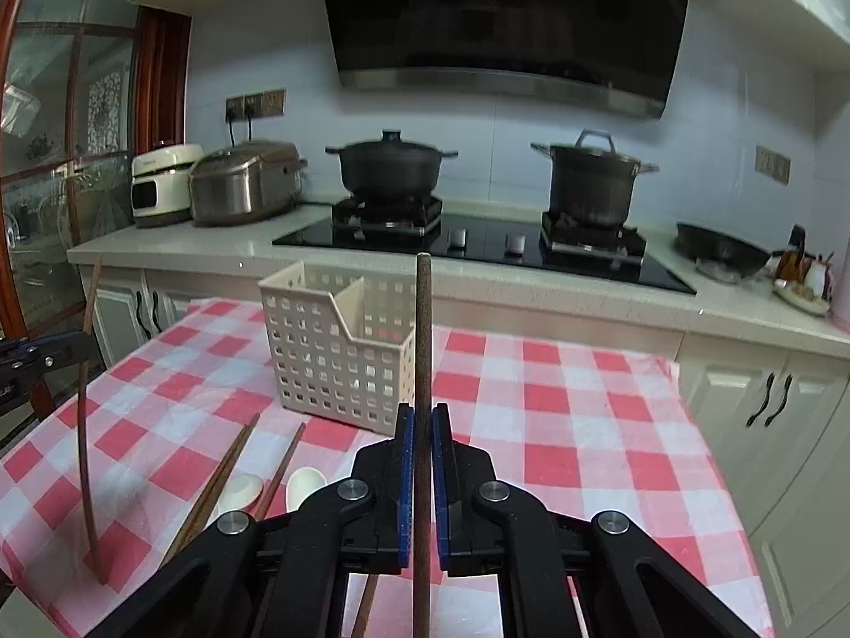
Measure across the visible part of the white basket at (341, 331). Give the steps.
True size ~ 15.8 cm
Edges: (334, 418), (338, 268)
Apparent size = sqrt((338 - 334)**2 + (418 - 268)**2) = 150 px
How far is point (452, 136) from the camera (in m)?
1.009
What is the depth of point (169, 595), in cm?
4.2
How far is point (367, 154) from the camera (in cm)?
72.2
